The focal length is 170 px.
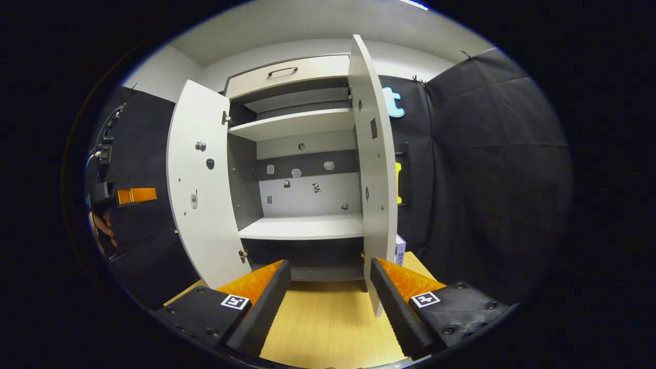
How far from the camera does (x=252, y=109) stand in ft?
2.15

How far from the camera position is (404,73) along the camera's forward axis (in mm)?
864

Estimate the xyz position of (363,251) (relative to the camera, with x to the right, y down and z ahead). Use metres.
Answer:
(0.112, 0.233, 0.492)

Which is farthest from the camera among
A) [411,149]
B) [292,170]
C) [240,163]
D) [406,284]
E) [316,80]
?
[411,149]

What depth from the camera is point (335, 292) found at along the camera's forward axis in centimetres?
52.8

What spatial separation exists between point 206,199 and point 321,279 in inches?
19.48

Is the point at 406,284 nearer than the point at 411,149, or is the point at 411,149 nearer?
the point at 406,284

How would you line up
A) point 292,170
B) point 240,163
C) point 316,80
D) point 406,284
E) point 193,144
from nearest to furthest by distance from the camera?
1. point 406,284
2. point 193,144
3. point 316,80
4. point 240,163
5. point 292,170

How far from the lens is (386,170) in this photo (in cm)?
22.4

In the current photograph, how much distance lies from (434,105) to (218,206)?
1.33 meters

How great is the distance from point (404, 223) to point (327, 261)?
0.60 metres

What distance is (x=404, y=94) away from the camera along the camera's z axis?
34.45 inches

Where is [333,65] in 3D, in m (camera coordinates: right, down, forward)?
(0.015, -0.511, 0.436)

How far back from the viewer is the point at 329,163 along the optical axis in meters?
0.72

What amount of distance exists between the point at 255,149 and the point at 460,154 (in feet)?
3.59

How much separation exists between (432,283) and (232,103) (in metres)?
0.80

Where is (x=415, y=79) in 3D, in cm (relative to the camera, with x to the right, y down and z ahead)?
(65.7, -94.2, 84.9)

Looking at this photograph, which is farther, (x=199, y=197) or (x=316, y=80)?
(x=316, y=80)

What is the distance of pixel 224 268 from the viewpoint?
385mm

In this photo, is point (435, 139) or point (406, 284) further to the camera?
point (435, 139)

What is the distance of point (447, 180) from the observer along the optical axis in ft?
2.64

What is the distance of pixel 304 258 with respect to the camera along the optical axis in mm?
660

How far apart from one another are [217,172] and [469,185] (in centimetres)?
112.6
